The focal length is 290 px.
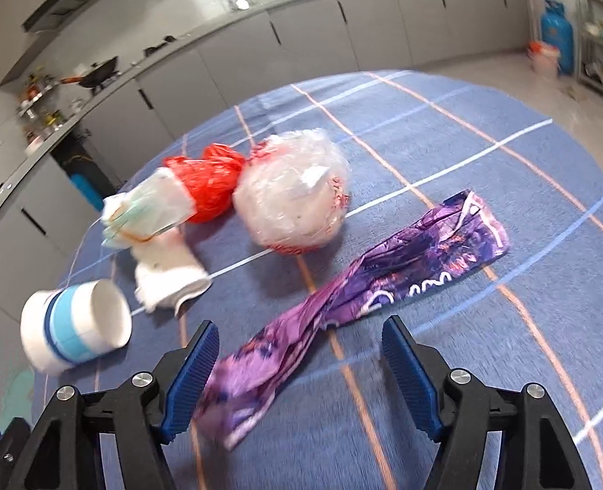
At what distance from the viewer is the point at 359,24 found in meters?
1.34

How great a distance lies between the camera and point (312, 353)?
0.14m

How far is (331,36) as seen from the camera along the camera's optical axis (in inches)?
53.65

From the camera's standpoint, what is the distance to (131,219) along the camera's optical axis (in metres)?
0.17

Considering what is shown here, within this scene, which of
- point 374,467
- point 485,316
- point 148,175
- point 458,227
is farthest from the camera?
point 148,175

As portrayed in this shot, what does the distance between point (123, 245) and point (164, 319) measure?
0.280 feet

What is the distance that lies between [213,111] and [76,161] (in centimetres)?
95.0

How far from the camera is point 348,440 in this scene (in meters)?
0.10

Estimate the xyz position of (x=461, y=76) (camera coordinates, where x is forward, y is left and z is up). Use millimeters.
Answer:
(1531, -1141, 1200)

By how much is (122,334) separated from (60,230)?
3.727 ft

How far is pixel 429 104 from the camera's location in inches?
9.44

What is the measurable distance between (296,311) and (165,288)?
0.10m

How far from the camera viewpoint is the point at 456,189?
6.58 inches

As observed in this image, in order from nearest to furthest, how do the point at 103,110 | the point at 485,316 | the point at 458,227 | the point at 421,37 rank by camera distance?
the point at 485,316, the point at 458,227, the point at 103,110, the point at 421,37

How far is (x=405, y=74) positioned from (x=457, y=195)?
24.0cm

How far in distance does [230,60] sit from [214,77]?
0.442 feet

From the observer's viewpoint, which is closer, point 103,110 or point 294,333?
point 294,333

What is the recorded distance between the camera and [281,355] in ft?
0.42

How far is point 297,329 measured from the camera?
0.430 feet

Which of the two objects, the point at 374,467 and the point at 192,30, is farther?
the point at 192,30

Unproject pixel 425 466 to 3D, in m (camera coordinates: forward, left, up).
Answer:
(0.081, -0.051, -0.089)

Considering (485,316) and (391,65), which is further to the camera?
(391,65)

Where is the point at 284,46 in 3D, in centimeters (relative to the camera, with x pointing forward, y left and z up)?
(134.1, 9.1, 113.4)
